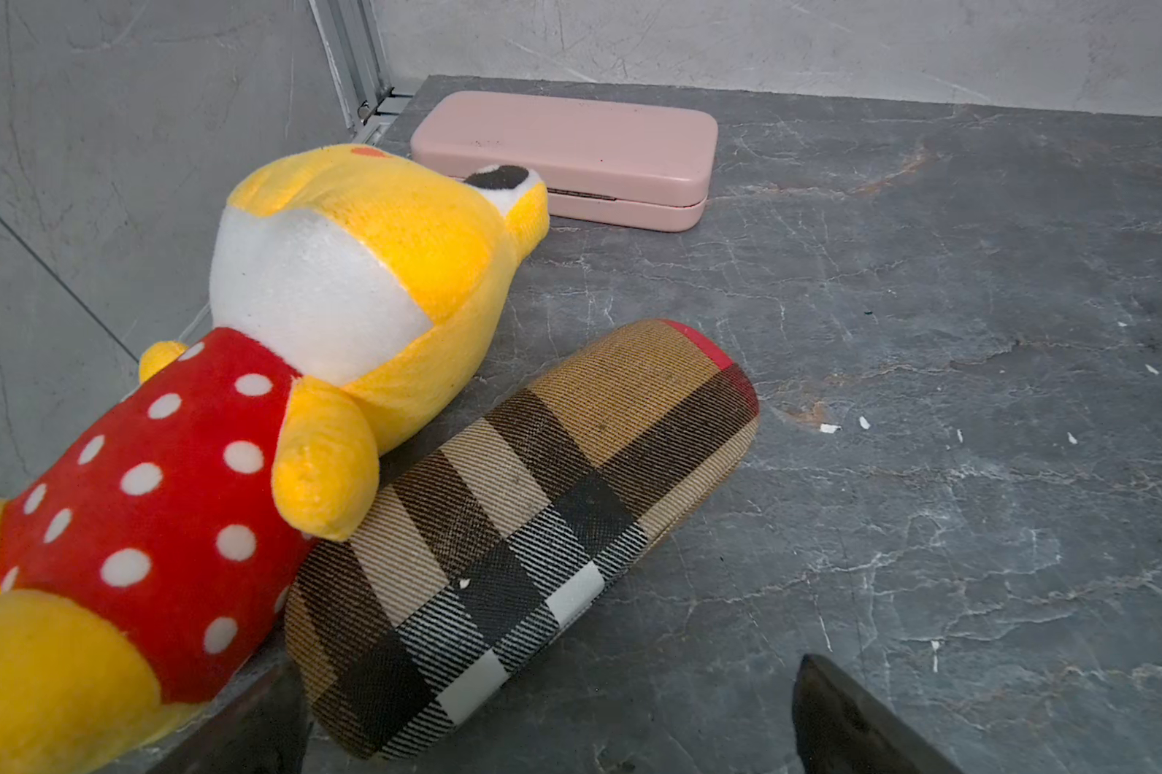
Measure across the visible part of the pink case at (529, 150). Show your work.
Actual span: about 15.7 cm
Edge pixels: (412, 135), (710, 174)
Span in pixels = sqrt((710 - 412)^2 + (174 - 135)^2) = 301 px
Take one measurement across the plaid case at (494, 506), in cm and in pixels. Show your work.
Actual span: about 5.8 cm
Edge pixels: (441, 448), (586, 607)
Span in pixels = sqrt((586 - 441)^2 + (607 - 448)^2) = 215 px
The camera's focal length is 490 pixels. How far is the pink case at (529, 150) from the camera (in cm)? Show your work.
Depth = focal length * actual span / span in pixels = 490 * 15.7 / 301 = 25.6 cm
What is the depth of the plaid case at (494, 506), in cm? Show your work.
Depth = focal length * actual span / span in pixels = 490 * 5.8 / 215 = 13.2 cm
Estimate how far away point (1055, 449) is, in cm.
17.6
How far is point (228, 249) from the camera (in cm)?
14.6
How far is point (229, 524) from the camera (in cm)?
11.4
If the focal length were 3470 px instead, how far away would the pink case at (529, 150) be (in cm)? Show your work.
Depth = focal length * actual span / span in pixels = 3470 * 15.7 / 301 = 181.0 cm
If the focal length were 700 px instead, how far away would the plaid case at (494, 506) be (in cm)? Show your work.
Depth = focal length * actual span / span in pixels = 700 * 5.8 / 215 = 18.9 cm
